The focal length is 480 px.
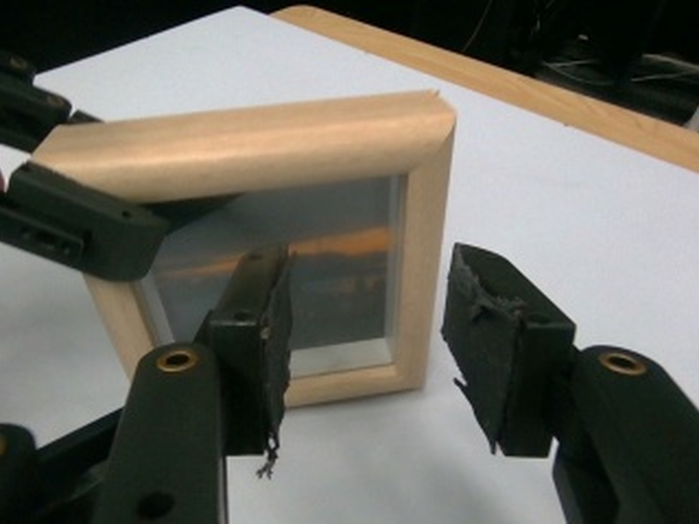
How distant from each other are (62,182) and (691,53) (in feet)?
7.410

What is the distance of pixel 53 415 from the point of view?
201 millimetres

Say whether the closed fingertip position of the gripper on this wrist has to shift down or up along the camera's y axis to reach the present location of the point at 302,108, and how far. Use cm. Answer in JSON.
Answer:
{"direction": "up", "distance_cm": 5.3}

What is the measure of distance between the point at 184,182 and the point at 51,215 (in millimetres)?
35

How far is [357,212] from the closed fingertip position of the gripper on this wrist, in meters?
0.049

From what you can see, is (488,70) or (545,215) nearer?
(545,215)

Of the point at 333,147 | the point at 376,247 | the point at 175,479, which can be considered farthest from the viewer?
the point at 376,247

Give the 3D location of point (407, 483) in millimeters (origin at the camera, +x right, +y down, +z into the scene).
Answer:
(22, 87, 187)

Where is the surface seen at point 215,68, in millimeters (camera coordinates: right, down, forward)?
(-127, -182, 439)

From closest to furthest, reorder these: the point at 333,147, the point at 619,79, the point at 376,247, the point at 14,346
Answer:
1. the point at 333,147
2. the point at 376,247
3. the point at 14,346
4. the point at 619,79

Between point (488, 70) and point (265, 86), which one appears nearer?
point (265, 86)

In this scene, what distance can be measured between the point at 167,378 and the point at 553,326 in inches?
2.22

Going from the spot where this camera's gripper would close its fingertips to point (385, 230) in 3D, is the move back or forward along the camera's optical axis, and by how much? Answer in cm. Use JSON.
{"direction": "forward", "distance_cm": 5.1}

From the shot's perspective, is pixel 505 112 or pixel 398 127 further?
pixel 505 112

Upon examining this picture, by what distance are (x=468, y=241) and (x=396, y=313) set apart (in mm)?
117

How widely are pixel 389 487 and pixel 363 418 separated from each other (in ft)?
0.099

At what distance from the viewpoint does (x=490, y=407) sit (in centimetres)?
8.2

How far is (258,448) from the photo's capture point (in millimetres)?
77

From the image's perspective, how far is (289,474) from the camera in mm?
188

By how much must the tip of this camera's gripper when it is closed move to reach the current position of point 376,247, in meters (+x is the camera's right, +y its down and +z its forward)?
(0.007, -0.011, 0.054)

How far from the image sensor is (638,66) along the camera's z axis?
1.818 meters

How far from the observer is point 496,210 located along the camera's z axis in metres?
0.302

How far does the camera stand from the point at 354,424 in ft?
0.665

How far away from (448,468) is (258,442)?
13.7 cm

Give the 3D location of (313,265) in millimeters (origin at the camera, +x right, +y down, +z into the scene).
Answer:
(-13, 1, 168)

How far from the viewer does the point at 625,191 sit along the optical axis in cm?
31.7

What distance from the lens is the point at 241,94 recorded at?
40.4cm
